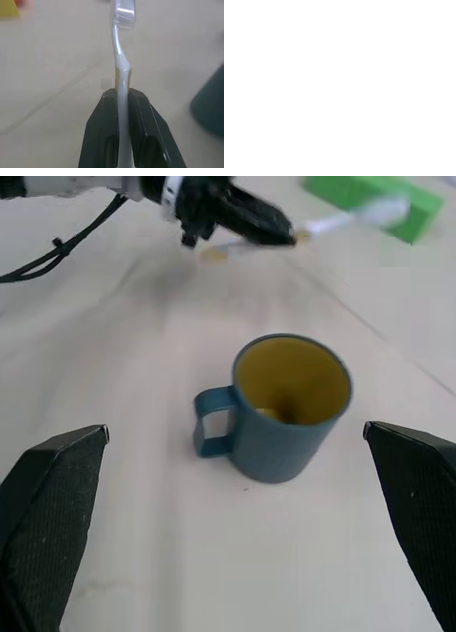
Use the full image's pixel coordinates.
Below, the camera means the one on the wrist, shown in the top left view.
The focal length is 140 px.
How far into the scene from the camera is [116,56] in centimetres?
10.8

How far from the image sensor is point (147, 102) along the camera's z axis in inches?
2.80

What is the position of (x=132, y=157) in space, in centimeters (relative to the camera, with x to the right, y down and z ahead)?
(1.1, 4.1, 7.7)

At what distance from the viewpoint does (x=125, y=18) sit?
12.5 cm

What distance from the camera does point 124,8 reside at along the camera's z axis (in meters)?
0.13

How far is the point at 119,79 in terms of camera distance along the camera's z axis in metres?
0.09

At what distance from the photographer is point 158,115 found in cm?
6.6

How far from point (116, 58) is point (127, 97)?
3.6cm

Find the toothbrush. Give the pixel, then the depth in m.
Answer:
(120,75), 0.094 m

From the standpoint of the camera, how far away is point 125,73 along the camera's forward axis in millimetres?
95

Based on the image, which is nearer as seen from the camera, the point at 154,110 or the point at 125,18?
the point at 154,110

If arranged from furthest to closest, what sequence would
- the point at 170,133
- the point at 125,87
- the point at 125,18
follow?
1. the point at 125,18
2. the point at 125,87
3. the point at 170,133

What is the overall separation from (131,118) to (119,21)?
0.09 meters

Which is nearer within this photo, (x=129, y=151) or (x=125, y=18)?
(x=129, y=151)

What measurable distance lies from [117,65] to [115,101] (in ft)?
0.12

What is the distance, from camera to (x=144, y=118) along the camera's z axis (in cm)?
6.2

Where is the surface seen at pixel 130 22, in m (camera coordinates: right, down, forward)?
(0.017, -0.057, 0.127)
